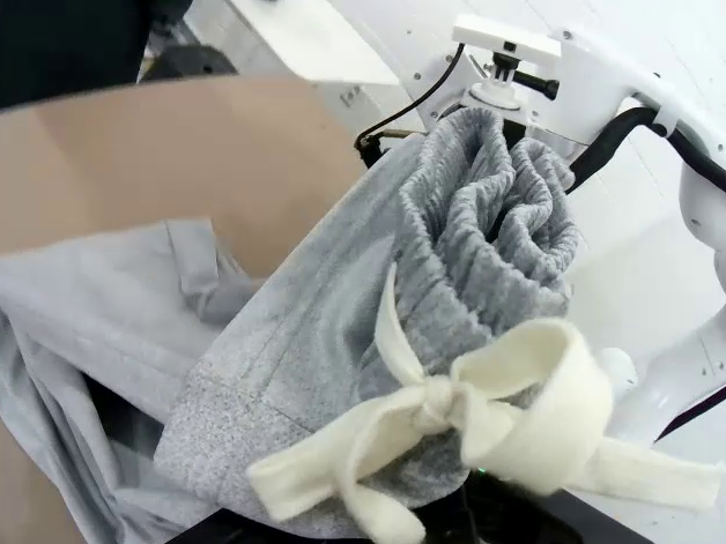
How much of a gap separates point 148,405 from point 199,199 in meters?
0.249

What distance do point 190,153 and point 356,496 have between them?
48.4 cm

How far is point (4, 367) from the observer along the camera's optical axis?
22.3 cm

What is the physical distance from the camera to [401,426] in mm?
81

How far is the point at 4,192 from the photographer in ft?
0.898

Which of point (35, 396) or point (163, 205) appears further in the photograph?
point (163, 205)

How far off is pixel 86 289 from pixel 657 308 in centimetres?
191.4

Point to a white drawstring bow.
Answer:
(479, 418)

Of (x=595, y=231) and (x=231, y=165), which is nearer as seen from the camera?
(x=231, y=165)

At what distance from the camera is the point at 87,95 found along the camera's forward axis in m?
0.386

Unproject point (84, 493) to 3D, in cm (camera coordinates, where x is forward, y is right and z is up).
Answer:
(22.5, -20.3, -16.1)

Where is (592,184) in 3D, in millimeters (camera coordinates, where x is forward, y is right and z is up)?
(1434, 892, 344)

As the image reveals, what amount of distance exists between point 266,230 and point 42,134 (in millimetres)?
292

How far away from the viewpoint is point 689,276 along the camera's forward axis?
135.8 cm

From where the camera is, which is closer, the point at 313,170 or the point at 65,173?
the point at 65,173

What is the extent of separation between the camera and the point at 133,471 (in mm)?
261

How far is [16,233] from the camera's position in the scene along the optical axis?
272mm

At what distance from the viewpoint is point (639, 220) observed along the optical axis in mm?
1389
